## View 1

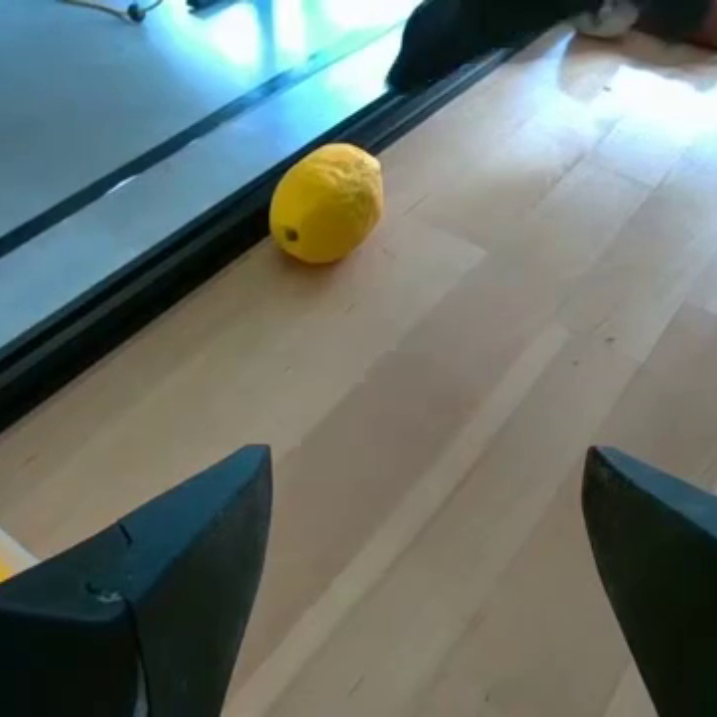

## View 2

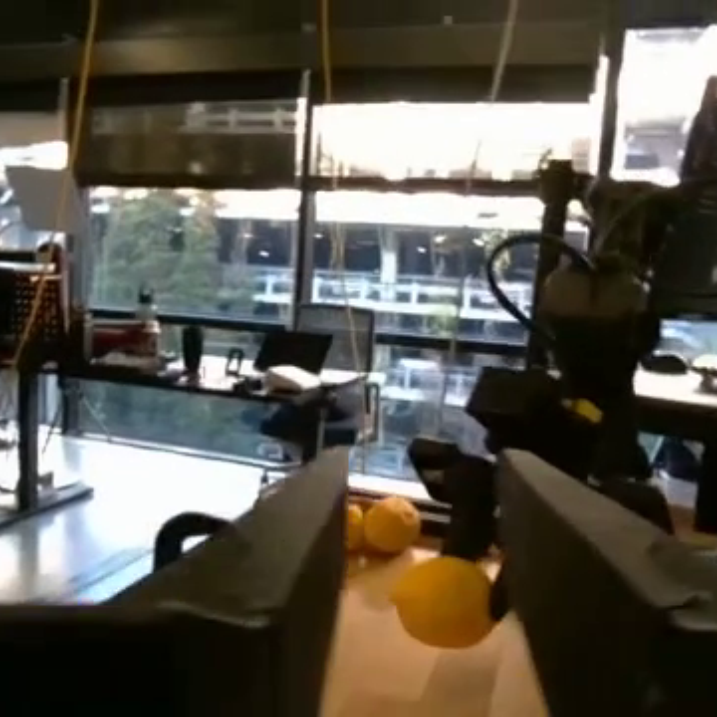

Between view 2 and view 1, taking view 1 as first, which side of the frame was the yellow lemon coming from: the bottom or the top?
the top

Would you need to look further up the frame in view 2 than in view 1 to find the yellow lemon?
no

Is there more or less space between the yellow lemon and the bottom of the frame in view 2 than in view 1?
less

